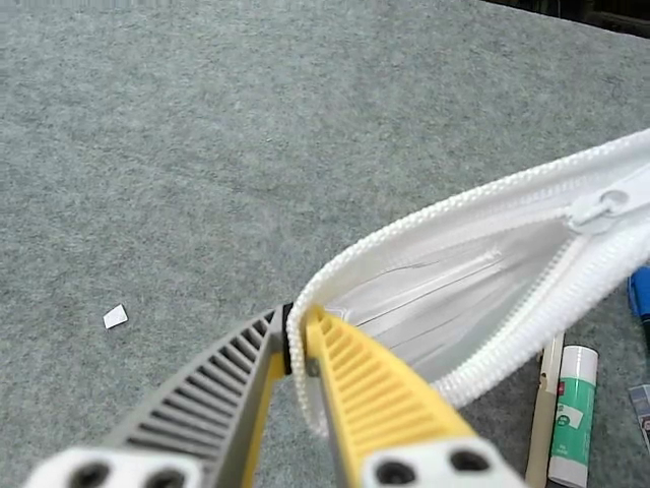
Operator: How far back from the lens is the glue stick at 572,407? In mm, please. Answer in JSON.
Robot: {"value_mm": 279}
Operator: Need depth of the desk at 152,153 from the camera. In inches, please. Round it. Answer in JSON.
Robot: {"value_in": 15}
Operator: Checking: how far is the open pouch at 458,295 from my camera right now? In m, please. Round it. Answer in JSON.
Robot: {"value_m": 0.15}
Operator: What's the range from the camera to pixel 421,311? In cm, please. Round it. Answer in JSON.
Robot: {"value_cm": 15}
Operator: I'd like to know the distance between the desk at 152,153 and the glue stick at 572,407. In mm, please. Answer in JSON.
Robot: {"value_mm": 347}
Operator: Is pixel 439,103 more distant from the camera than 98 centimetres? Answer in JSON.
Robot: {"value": false}
